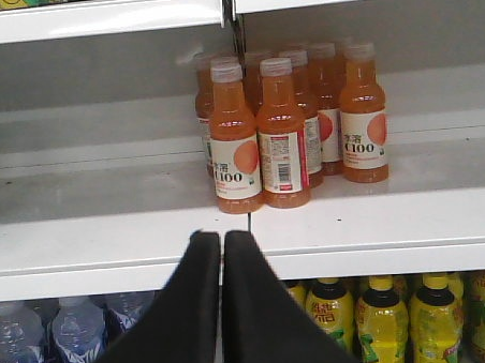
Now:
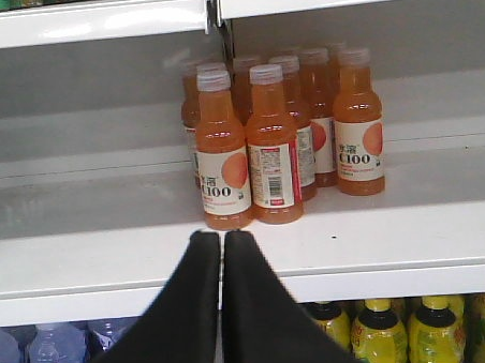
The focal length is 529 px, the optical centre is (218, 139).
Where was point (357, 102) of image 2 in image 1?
[363, 94]
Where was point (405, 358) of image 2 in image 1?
[406, 335]
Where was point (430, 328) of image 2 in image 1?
[430, 307]
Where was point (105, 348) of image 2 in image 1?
[121, 329]
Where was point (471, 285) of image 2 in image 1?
[471, 262]
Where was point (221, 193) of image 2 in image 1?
[233, 178]
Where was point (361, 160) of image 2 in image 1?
[365, 149]
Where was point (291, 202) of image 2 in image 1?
[299, 188]
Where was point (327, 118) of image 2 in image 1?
[334, 109]
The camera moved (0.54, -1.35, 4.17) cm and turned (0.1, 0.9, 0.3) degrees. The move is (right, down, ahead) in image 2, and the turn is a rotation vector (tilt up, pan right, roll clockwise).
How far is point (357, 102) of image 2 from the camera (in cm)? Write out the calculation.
In image 1: (363, 94)
Lens distortion: small
Without the rotation = (363, 94) rotated by (-0.1, -0.9, -0.3) degrees = (354, 94)
Shift in y = 94 - 102 = -8 px, too small to triangulate
Depth: about 68.7 cm
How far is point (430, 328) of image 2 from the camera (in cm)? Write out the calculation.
In image 1: (430, 307)
Lens distortion: small
Without the rotation = (430, 307) rotated by (-0.1, -0.9, -0.3) degrees = (421, 306)
Shift in y = 306 - 328 = -22 px
Pixels from centre = 306 - 139 = 167 px
Depth = (focal length * move down - pixels from centre * move ahead) / shift = (529 * (-1.35) - 167 * 4.17) / (-22) = (-714.15 - 696.39) / (-22) = -1410.54 / (-22) = 64.1 cm
